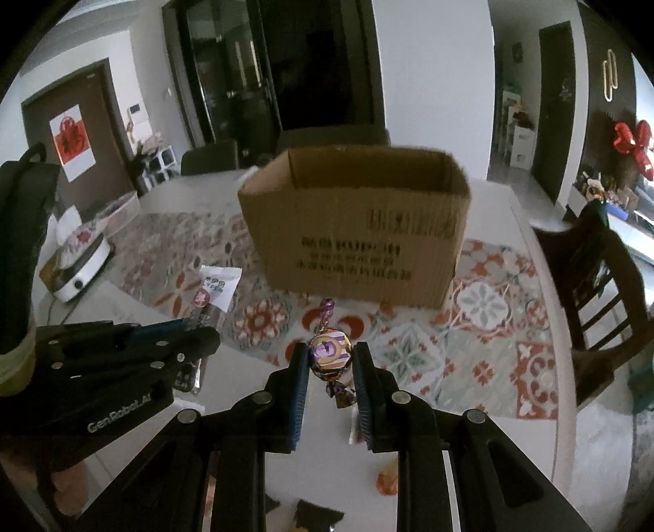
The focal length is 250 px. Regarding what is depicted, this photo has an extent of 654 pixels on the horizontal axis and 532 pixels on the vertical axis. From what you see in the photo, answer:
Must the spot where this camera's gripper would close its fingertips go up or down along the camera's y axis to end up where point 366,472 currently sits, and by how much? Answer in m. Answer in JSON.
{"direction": "down", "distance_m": 0.128}

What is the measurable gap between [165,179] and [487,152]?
93.31 inches

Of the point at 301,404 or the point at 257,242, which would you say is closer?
the point at 301,404

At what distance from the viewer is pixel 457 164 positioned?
0.23 meters

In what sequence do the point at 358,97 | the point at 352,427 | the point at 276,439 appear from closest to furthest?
the point at 276,439, the point at 352,427, the point at 358,97

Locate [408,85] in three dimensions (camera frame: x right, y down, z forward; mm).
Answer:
(386, -980, 935)

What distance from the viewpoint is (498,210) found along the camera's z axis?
42.3 cm

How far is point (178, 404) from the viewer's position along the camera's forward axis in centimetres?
22.9

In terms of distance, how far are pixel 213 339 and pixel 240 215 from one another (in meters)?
0.44

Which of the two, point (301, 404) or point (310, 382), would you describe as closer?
point (301, 404)

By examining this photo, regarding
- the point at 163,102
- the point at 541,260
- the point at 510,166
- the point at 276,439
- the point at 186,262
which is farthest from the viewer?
the point at 510,166

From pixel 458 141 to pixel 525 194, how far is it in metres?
1.58

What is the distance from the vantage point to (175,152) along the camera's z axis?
170.7 centimetres

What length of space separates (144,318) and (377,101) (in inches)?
53.22

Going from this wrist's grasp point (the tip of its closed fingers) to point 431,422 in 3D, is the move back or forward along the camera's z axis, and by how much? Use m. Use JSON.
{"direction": "back", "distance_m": 0.071}

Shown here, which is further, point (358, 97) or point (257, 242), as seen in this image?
point (358, 97)

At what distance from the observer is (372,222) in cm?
22.0

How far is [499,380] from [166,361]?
284 millimetres

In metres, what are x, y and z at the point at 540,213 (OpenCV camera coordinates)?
(1.914, -0.621, 1.641)

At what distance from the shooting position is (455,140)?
3.481 feet

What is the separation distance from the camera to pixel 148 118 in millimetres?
1481

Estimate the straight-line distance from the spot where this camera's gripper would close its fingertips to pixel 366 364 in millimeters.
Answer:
40

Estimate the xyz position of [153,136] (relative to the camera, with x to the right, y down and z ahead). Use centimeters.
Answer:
(-157.7, -129.5, 154.9)

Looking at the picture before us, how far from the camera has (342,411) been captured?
21.7 cm

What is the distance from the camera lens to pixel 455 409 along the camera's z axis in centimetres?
19.9

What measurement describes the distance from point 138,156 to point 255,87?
1.24m

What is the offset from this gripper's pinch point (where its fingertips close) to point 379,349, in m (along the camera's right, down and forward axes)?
(0.050, 0.036, 0.131)
